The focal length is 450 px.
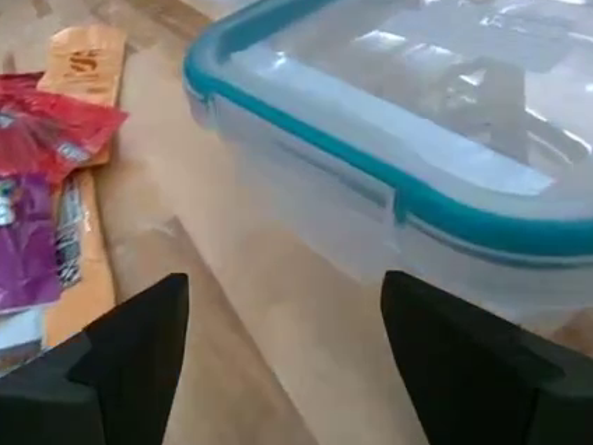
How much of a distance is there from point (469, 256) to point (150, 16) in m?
0.314

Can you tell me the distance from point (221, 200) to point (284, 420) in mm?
88

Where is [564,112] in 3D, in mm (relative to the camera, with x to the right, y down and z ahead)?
(99, -41, 180)

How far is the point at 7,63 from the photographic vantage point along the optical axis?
317 millimetres

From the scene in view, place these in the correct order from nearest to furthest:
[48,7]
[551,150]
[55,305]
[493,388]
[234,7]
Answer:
[493,388], [55,305], [551,150], [234,7], [48,7]

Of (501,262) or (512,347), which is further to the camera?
(501,262)

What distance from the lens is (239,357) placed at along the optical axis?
0.424 ft

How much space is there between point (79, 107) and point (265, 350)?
0.159 meters

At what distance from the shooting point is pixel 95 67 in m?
0.267

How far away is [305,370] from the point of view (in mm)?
124

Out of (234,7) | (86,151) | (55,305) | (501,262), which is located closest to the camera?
(501,262)

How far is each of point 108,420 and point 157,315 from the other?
23 millimetres

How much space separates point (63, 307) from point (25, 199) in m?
0.046

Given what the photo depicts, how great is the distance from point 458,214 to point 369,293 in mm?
41

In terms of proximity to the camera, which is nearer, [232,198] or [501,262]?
[501,262]

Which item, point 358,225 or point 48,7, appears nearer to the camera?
point 358,225

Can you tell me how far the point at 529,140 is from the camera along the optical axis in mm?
172

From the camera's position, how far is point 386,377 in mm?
121

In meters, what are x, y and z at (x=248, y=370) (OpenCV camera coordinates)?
(-0.014, 0.041, 0.126)

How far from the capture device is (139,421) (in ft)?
0.232

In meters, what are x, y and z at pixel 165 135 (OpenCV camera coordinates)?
(-0.064, -0.042, 0.214)

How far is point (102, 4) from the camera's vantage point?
372mm

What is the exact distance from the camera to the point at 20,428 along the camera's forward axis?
0.038 meters
